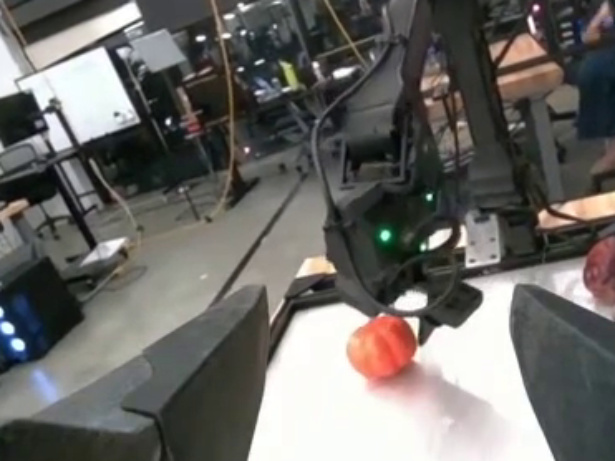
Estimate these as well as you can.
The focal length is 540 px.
What is the distance between the camera and the surface at column 83, row 271? No need to be exact. Reply in plain English. Roughly 391 centimetres.
Is it the case that the table at column 527, row 82 is closer to the camera than the surface at column 448, row 302? no
Distance from camera: which is greater, the surface at column 285, row 407 or the surface at column 266, row 211? Reply in plain English. It would be the surface at column 266, row 211.
